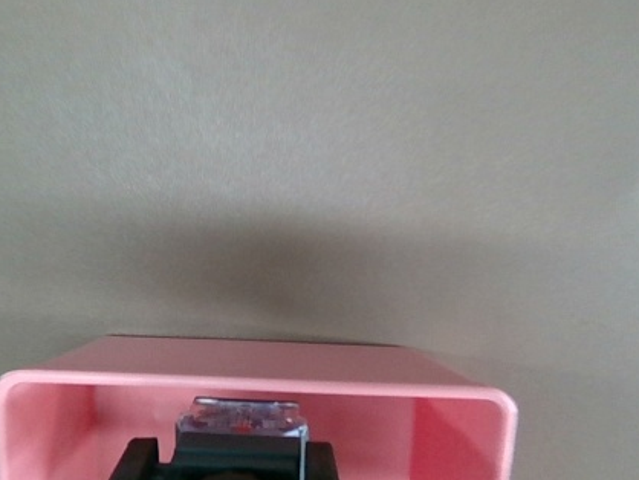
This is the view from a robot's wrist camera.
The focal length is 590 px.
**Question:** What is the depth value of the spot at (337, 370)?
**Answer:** The estimated depth of the spot at (337, 370) from the camera is 184mm.

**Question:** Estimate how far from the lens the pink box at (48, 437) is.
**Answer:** Relative to the camera, the pink box at (48, 437) sits at a depth of 180mm.

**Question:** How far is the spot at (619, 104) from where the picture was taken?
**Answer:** Seen from the camera, the spot at (619, 104) lies at a depth of 240mm.

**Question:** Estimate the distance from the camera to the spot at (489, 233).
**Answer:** From where the picture was taken, the spot at (489, 233) is about 239mm away.

